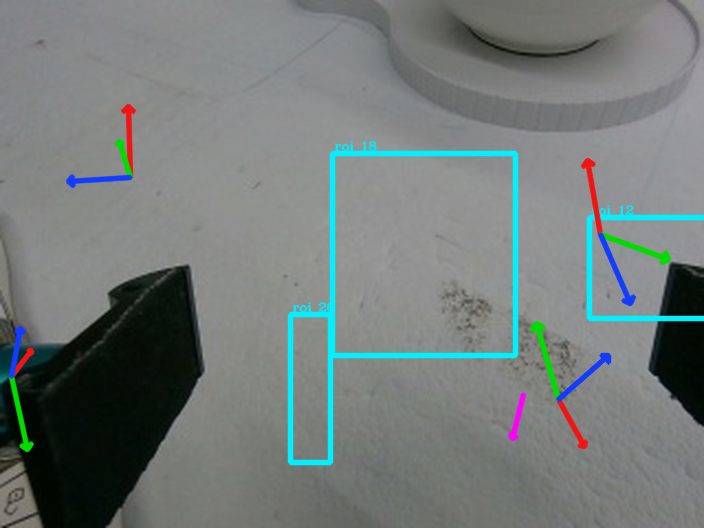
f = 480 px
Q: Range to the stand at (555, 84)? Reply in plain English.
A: The stand at (555, 84) lies at roughly 223 mm from the camera.
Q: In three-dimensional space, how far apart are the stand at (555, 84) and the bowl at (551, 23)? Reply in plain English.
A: The actual distance between the stand at (555, 84) and the bowl at (551, 23) is close to 27 mm.
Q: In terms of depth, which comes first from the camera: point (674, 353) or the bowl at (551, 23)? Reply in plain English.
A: The nearer to the camera, of point (674, 353) and the bowl at (551, 23), is point (674, 353).
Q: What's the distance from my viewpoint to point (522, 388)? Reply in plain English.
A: Measured from the camera, point (522, 388) is 145 mm away.
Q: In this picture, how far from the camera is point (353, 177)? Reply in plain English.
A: In this image, the depth of point (353, 177) is roughly 212 mm.
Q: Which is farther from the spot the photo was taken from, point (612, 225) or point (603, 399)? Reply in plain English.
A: Comparing point (612, 225) with point (603, 399), the object at greater depth is point (612, 225).
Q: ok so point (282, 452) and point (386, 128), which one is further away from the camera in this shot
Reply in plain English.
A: Between point (282, 452) and point (386, 128), the object deeper in the scene is point (386, 128).
